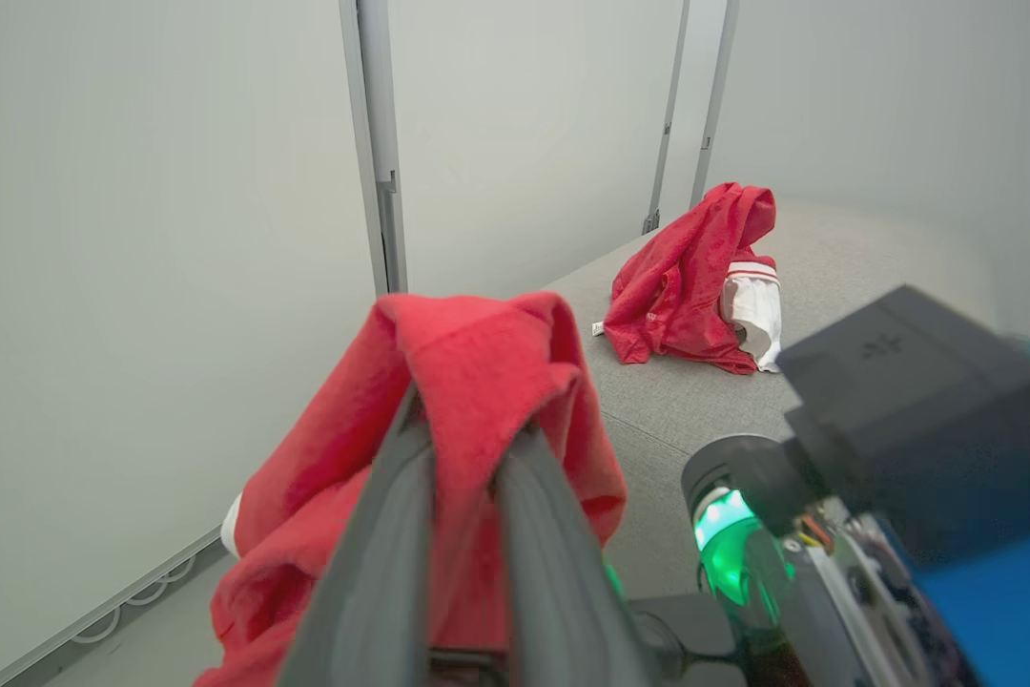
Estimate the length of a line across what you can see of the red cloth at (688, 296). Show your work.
True size ≈ 16.4 cm
Edge pixels: (679, 356), (706, 194)
Apparent size = √((706 - 679)² + (356 - 194)²) = 164 px
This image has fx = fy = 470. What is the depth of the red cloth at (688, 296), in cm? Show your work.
Distance = focal length · true size / apparent size = 470 · 16.4 / 164 = 47.0 cm
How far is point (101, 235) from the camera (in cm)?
45.7
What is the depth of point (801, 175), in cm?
122.2
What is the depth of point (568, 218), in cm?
116.2
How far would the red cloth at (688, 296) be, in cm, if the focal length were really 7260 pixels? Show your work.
Distance = focal length · true size / apparent size = 7260 · 16.4 / 164 = 726.0 cm
